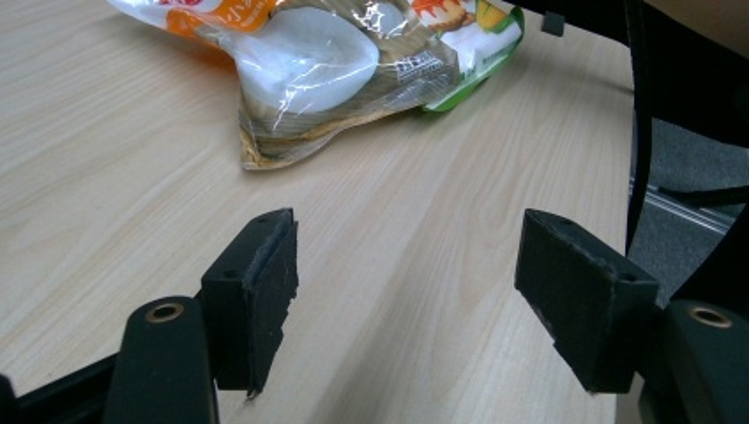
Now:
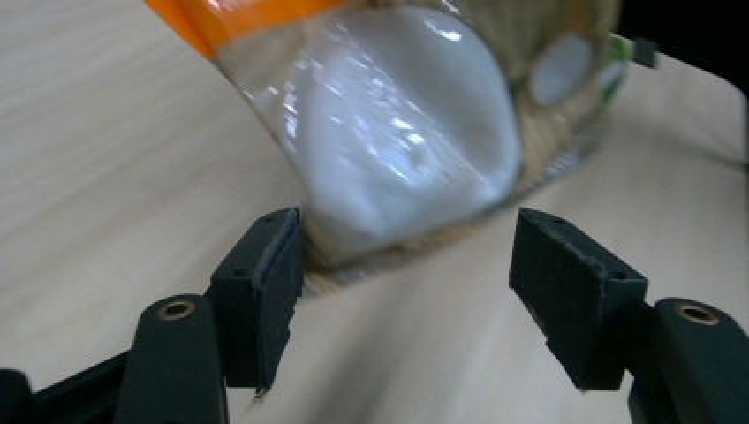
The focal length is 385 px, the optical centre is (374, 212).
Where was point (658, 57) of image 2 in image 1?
[564, 27]
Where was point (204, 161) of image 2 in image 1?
[162, 120]
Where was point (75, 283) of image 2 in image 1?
[56, 212]
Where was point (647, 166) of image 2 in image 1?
[547, 110]
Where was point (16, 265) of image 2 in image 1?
[3, 202]
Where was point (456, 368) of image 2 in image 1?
[378, 257]
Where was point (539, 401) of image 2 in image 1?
[446, 276]
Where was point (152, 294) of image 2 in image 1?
[123, 217]
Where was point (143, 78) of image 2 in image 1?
[104, 58]
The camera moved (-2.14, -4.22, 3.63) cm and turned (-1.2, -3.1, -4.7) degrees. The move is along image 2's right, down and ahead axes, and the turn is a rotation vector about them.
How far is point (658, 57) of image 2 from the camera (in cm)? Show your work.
In image 1: (564, 27)
Lens distortion: small
Corrected for the turn = (564, 27) rotated by (1.2, 3.1, 4.7) degrees = (608, 29)
Parallax in x = 608 - 658 = -50 px
Pixels from centre = 608 - 374 = 234 px
Depth = (focal length · move right - pixels from centre · move ahead) / parallax = (385 · (-2.14) - 234 · 3.63) / (-50) = (-823.9 - 849.42) / (-50) = -1673.32 / (-50) = 33.5 cm
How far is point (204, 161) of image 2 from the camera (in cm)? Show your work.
In image 1: (162, 120)
Lens distortion: small
Corrected for the turn = (162, 120) rotated by (1.2, 3.1, 4.7) degrees = (196, 98)
Parallax in y = 98 - 161 = -63 px
Pixels from centre = 98 - 212 = -114 px
Depth = (focal length · move down - pixels from centre · move ahead) / parallax = (385 · (-4.22) - (-114) · 3.63) / (-63) = (-1624.7 - (-413.82)) / (-63) = -1210.88 / (-63) = 19.2 cm
